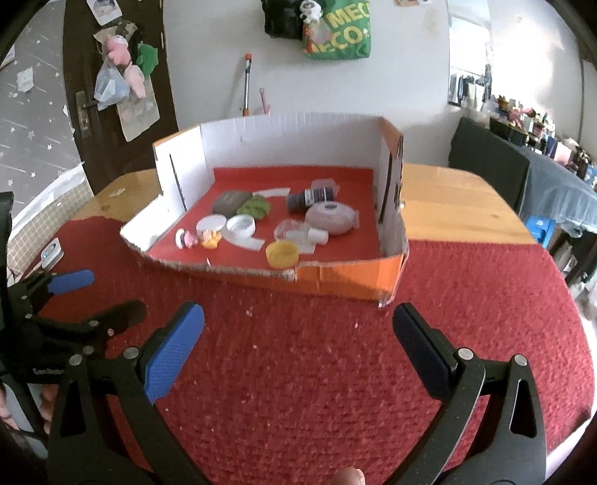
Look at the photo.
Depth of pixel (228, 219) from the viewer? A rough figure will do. It's about 28 cm away.
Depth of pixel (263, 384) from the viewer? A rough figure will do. It's about 13 cm away.
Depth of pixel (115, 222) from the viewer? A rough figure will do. It's about 32 cm away.
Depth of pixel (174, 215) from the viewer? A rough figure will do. It's about 29 cm away.
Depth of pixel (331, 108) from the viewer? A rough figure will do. It's about 113 cm away.
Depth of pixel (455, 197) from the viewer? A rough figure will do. It's about 31 cm away.
